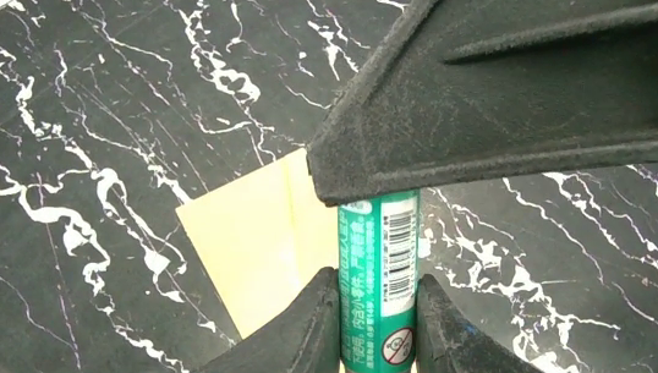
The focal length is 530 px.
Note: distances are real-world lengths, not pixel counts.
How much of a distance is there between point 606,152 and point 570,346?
0.353 m

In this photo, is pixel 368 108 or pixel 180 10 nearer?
pixel 368 108

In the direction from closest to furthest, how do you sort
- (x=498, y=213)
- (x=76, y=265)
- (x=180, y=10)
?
(x=76, y=265) → (x=498, y=213) → (x=180, y=10)

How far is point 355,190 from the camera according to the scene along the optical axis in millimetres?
110

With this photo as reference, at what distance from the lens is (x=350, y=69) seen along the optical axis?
46.7cm

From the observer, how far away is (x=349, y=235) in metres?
0.118

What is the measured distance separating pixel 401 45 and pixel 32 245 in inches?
15.01

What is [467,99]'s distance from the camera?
0.102m

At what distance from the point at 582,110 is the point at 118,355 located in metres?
0.363

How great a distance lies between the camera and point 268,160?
433mm

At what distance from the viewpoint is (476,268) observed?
1.332 feet

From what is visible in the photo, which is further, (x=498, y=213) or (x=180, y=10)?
(x=180, y=10)

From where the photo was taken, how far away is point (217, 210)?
41.3cm

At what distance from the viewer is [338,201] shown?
11.4 centimetres

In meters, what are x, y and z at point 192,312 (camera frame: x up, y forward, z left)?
(-0.091, 0.387, 0.097)

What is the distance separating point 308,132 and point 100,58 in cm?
18.1

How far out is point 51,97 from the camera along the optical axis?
44.5 centimetres

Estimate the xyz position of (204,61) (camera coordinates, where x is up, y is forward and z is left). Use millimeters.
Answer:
(104, 464, 102)

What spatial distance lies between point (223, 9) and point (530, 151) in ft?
1.420

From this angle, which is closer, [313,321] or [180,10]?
[313,321]

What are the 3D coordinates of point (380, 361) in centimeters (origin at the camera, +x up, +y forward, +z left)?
(-4.2, 12.4, -1.3)

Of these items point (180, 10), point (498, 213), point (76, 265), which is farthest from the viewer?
point (180, 10)

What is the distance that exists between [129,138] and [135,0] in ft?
0.433
